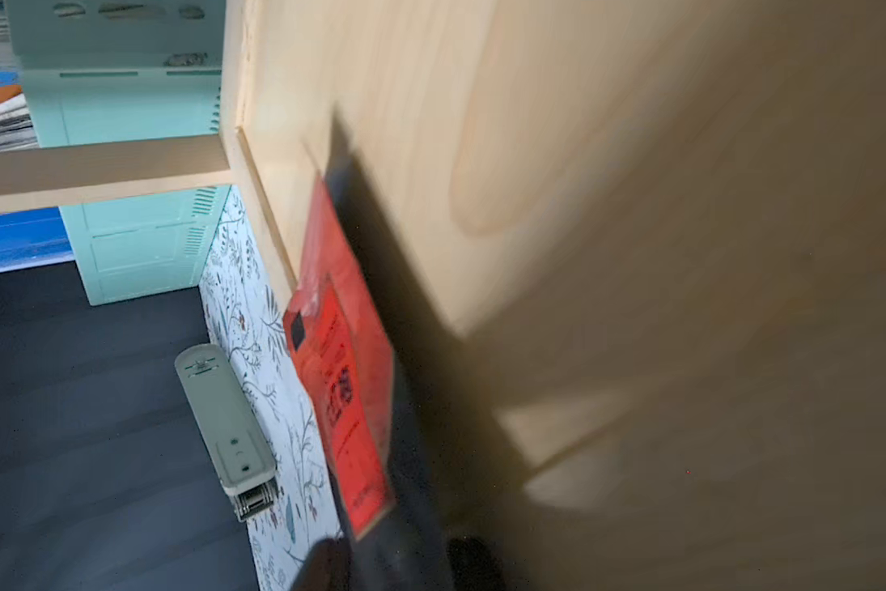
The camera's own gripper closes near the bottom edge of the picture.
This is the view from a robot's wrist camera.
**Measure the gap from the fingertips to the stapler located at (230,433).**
~29.3 cm.

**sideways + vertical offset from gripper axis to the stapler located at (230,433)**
Left by 11.6 cm; down by 17.0 cm.

